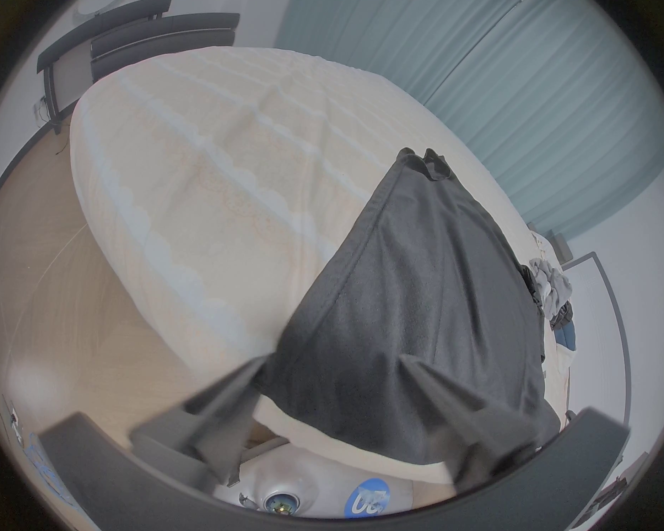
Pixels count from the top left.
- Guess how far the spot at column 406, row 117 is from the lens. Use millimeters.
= 390
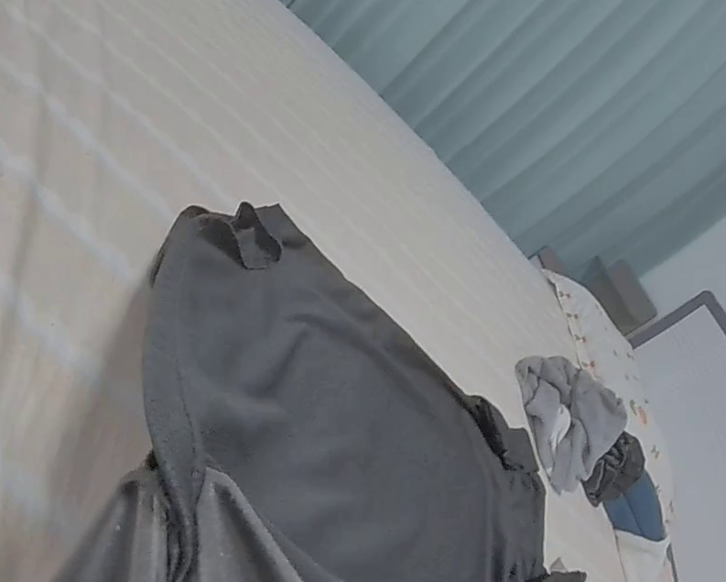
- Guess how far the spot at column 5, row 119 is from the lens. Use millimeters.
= 242
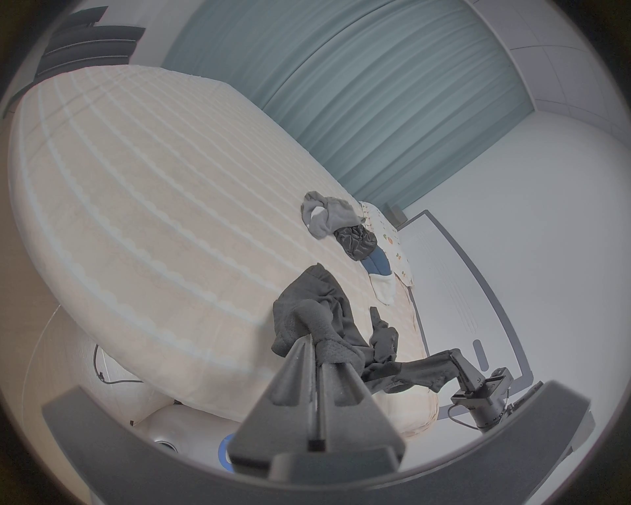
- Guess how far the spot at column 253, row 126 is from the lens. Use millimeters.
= 711
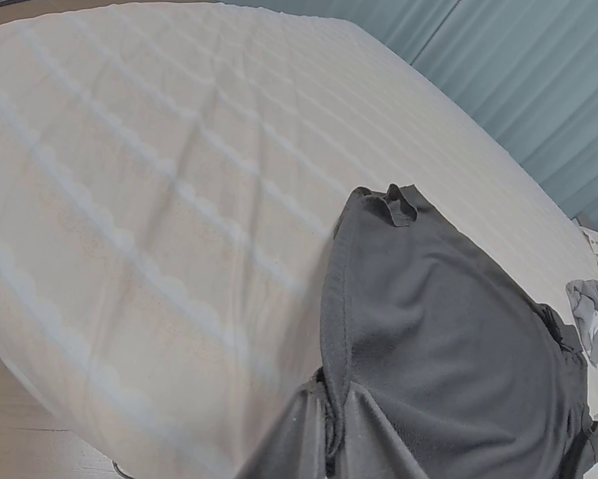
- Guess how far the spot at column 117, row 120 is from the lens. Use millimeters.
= 264
